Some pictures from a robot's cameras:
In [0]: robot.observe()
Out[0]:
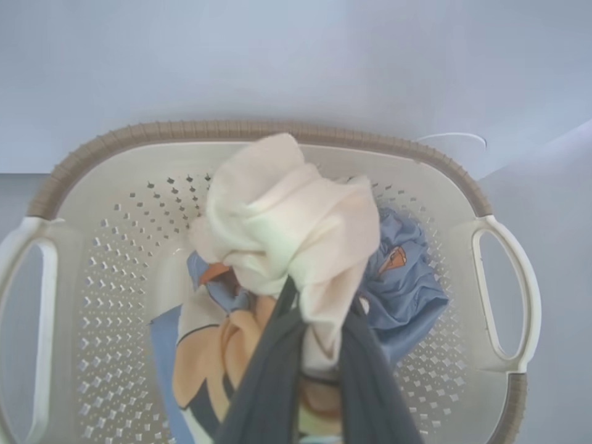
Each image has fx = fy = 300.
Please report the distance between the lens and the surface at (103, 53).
15.6 cm
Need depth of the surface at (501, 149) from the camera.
26.4 cm
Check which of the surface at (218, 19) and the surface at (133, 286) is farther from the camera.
the surface at (133, 286)
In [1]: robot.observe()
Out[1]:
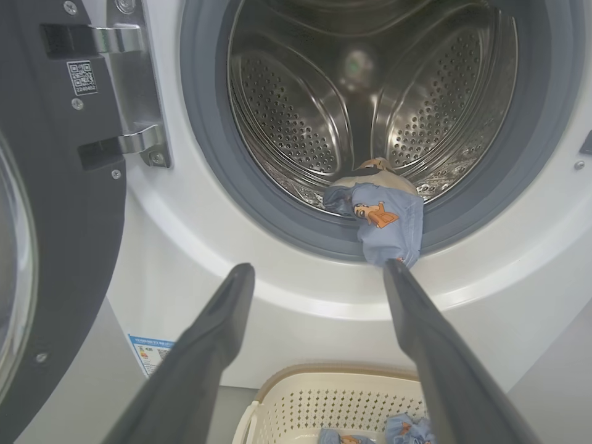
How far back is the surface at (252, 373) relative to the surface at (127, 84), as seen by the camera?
19.1 cm
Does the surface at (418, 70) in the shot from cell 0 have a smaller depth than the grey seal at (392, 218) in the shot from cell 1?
yes
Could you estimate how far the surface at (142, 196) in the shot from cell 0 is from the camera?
22.0 cm
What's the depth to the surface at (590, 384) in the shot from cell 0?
35.5 cm
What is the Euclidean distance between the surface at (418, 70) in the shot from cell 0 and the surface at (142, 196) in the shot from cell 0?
19.4 cm
